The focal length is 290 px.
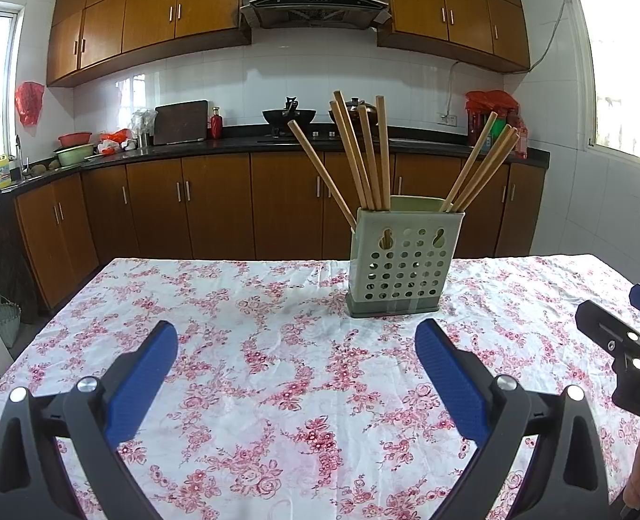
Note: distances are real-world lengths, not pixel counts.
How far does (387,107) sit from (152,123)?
1.645m

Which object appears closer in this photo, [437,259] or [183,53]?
[437,259]

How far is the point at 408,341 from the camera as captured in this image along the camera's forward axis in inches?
12.41

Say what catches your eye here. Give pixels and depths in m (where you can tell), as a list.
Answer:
- cloth (262,341): 0.310 m
- wok (288,114)

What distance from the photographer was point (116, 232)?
144.7cm

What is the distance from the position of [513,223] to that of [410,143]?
2.828ft

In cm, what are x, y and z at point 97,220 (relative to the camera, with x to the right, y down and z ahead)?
(-138.7, -22.8, 140.2)

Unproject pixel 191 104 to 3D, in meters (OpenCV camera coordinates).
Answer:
(-0.855, -1.047, 1.602)

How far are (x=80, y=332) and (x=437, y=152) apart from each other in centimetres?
159.5

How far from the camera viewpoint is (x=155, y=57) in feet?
4.504

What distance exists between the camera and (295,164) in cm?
136.5

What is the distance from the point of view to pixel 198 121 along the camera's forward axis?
5.382 feet

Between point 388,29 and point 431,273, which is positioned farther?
point 388,29

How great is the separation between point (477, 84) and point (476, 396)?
94.41 inches

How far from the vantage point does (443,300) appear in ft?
1.287

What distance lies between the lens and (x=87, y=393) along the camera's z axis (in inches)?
2.16

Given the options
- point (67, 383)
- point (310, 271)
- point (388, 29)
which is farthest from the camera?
point (388, 29)

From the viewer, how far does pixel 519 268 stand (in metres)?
0.482
